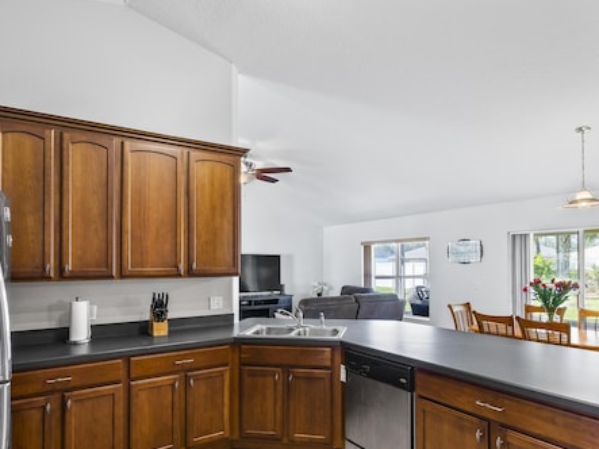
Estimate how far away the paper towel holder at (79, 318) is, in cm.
283.0
